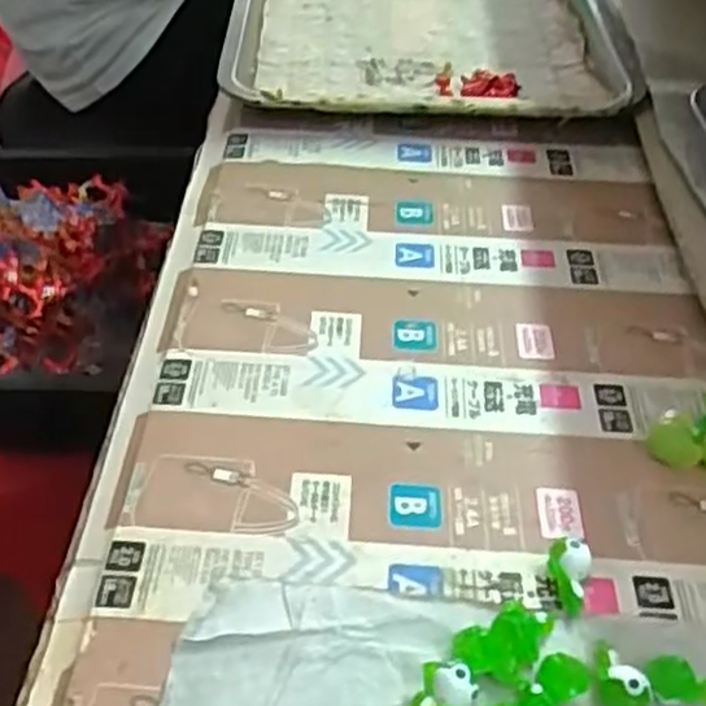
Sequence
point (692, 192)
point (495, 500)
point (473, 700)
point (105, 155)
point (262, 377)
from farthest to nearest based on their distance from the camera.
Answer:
1. point (105, 155)
2. point (692, 192)
3. point (262, 377)
4. point (495, 500)
5. point (473, 700)

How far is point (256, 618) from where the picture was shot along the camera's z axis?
312mm

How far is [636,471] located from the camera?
0.368 meters

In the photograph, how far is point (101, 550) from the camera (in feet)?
1.103

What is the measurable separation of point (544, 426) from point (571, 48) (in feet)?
1.145

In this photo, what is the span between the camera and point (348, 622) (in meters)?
0.312

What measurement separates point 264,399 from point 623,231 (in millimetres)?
224

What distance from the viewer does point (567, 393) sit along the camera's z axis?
1.306 feet

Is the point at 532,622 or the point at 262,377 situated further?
the point at 262,377

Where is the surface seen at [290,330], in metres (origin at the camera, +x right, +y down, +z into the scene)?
(-0.029, -0.011, 0.417)

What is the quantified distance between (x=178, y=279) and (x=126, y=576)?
0.559 ft

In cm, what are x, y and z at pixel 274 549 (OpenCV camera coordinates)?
(-2.9, 7.2, 33.5)

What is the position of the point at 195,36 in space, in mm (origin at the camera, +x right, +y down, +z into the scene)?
(-172, -344, 970)

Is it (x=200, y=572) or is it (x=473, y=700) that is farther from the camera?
(x=200, y=572)

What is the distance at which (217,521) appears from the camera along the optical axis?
343 millimetres

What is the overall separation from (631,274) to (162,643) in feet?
0.947

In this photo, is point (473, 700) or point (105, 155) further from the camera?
point (105, 155)

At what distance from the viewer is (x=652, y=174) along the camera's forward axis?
19.92 inches

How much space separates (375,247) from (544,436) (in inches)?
5.56

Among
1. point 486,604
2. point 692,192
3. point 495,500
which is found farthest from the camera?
point 692,192

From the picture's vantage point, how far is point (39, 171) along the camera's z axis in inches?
32.86

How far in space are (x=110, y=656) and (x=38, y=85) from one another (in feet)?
3.108

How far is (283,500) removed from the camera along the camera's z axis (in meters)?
0.350
